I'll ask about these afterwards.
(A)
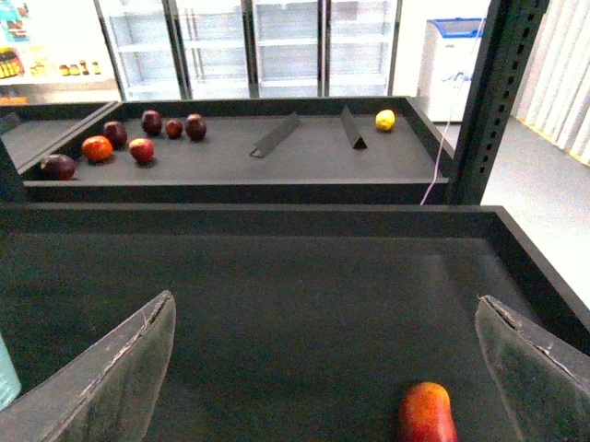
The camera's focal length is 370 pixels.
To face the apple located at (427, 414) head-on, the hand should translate 145mm right and 331mm down.
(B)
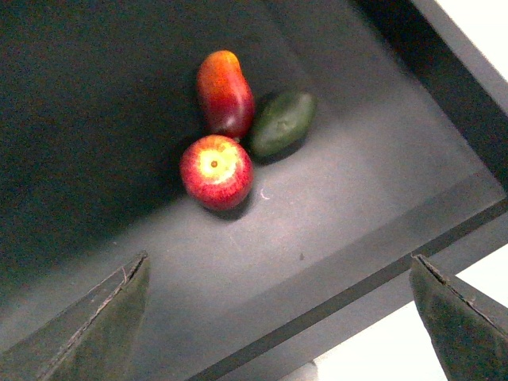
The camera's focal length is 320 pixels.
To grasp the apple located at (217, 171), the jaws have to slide left.
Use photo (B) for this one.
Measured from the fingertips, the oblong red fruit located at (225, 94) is 281mm away.
